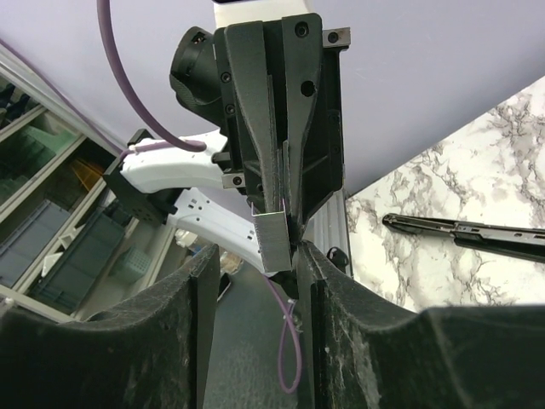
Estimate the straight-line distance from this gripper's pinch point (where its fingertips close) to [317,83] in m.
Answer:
0.087

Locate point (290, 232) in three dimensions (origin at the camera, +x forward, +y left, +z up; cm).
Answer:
(13.9, -0.7, -1.1)

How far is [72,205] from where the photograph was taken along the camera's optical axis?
7.186 feet

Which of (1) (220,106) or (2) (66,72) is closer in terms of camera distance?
(1) (220,106)

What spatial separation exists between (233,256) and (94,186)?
1.836 m

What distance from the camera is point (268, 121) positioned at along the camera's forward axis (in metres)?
0.161

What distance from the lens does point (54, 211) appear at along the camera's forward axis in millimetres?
2041

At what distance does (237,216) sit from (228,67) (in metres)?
0.351

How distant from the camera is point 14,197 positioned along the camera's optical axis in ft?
6.222

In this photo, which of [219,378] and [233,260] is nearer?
[219,378]

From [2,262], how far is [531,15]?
2.237 m

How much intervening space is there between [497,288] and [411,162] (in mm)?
334

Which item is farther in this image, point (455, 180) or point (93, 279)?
point (93, 279)

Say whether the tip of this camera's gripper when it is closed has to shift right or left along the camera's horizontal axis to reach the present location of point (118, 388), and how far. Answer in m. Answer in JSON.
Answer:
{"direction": "left", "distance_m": 0.018}

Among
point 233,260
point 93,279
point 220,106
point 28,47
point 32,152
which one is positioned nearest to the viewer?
point 220,106

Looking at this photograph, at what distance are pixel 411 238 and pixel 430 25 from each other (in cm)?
36.7

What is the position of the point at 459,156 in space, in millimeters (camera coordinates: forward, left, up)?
(603, -336, 90)

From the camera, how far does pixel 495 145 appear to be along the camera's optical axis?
0.557 m

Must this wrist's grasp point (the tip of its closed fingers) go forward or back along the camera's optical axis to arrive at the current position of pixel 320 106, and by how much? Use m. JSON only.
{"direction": "forward", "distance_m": 0.037}

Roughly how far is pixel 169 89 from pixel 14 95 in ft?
7.836

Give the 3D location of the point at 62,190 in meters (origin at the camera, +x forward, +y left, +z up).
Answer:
(2.198, 1.400, 0.103)

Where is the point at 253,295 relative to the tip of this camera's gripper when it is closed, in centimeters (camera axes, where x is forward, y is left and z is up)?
(68.5, 4.5, -20.3)

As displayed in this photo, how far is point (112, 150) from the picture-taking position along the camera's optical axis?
776 millimetres

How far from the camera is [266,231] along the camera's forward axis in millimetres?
130

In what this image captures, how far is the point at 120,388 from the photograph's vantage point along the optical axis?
5.4cm

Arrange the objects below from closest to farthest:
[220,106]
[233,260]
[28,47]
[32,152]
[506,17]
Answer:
[220,106] → [506,17] → [28,47] → [233,260] → [32,152]

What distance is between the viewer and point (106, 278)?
2.169 metres
